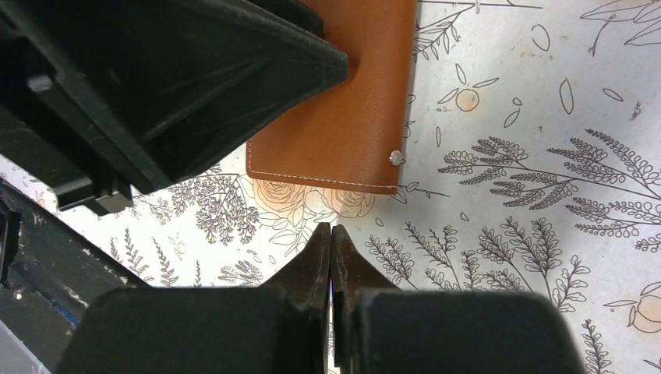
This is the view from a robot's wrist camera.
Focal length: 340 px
- Could you work out the distance between pixel (557,179) and pixel (339,203)?
(A) 9 millimetres (B) 42 millimetres (C) 20 millimetres (D) 91 millimetres
- (D)
- What's the range from the camera to pixel (570,350)?
(A) 30 millimetres (B) 70 millimetres (C) 108 millimetres (D) 46 millimetres
- (A)
- distance camera pixel (258,44)
(A) 172 millimetres (B) 105 millimetres
- (B)
- Which of these two is further from the camera: pixel (390,44), pixel (339,203)?
(A) pixel (390,44) (B) pixel (339,203)
- (B)
- Quick one: depth of pixel (30,33)?
(A) 68 millimetres (B) 37 millimetres
- (A)
- Which is farther from the spot the photo was taken from, pixel (557,179) or pixel (127,261)?
(A) pixel (557,179) (B) pixel (127,261)
- (B)
